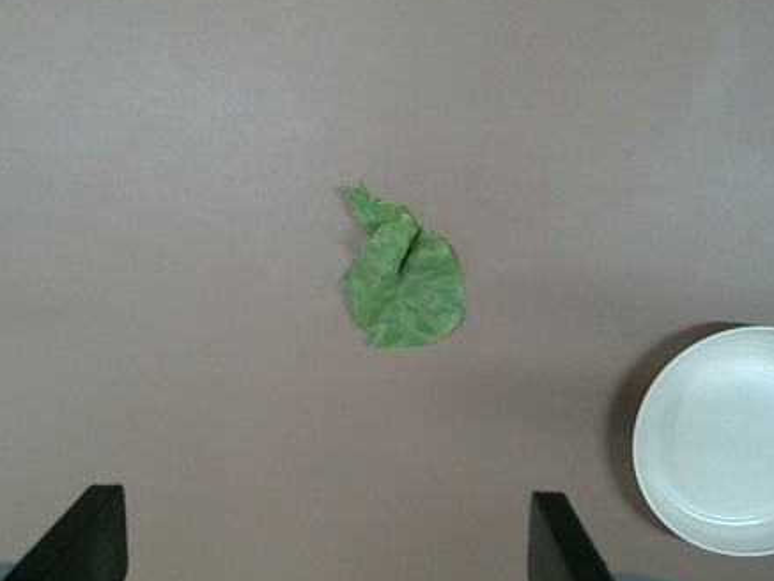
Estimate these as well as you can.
Operator: Determine the axial distance between the fingertips and the leaf located at [404, 284]. Tell me briefly.
Robot: Approx. 42.1 centimetres.
Operator: What two moves in the plane perpendicular to the gripper's axis would put the TCP in line with the leaf located at [404, 284]? Use a full sentence.
Robot: The offset is 3.7 centimetres to the right and 1.0 centimetres up.
